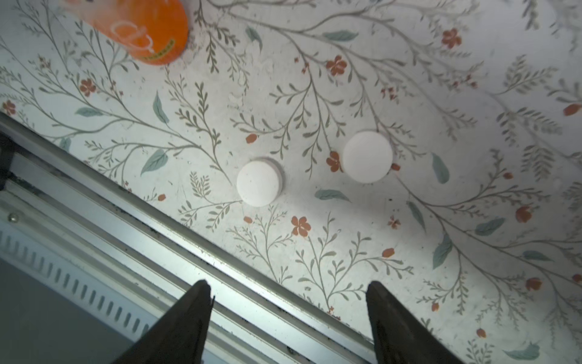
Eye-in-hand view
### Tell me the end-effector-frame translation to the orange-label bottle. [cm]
The fingertips need to go 10.4 centimeters to the left, 11.4 centimeters up and 11.4 centimeters forward.

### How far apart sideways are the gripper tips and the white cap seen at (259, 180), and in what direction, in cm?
Something like 2.6 centimeters to the left.

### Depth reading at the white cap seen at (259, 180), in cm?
The camera is 17.6 centimeters from the white cap seen at (259, 180).

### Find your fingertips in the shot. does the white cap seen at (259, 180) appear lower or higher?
In the shot, the white cap seen at (259, 180) appears higher than the fingertips.

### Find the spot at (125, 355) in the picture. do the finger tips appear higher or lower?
The finger tips are higher in the picture.

